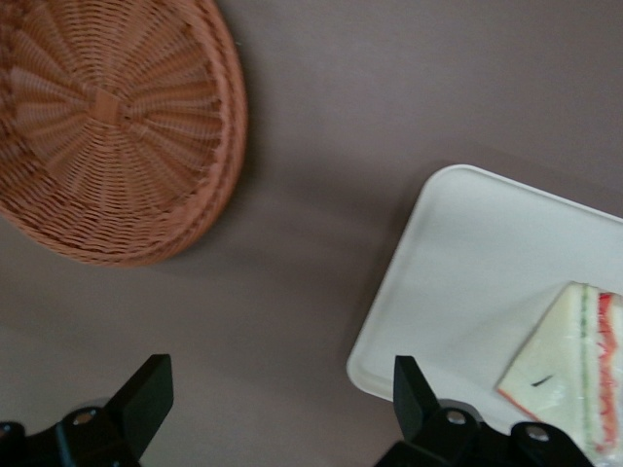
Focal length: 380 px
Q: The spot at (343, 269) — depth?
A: 38.9 centimetres.
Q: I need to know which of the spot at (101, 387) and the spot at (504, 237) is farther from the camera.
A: The spot at (101, 387).
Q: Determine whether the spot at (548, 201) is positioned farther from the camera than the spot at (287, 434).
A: No.
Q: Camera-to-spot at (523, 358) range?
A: 38.7 centimetres.
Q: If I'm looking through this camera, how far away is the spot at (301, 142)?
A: 35.5 centimetres.
